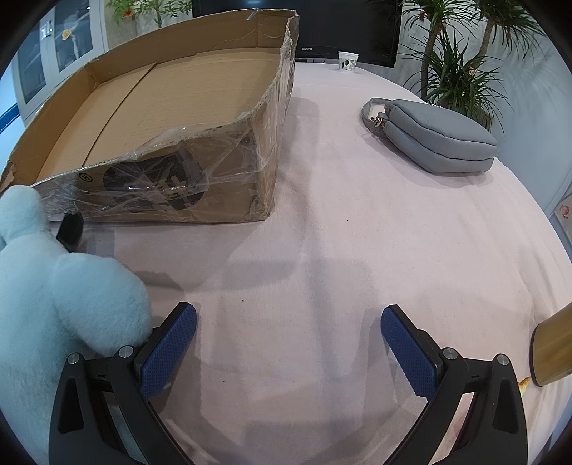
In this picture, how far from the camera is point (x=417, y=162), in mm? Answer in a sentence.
Seen from the camera, point (x=417, y=162) lies at a depth of 208mm.
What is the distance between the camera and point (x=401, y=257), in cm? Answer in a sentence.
Along the camera's viewing axis, point (x=401, y=257) is 14.4cm out.
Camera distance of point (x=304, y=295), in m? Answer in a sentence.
Along the camera's viewing axis, point (x=304, y=295) is 0.129m out.
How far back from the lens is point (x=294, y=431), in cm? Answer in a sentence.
From where the picture was taken, point (x=294, y=431) is about 8.4cm away.
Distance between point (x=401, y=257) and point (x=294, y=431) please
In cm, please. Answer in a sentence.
The 3D distance between point (x=401, y=257) and point (x=294, y=431) comes to 13.1cm.
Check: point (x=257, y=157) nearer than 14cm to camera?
Yes.
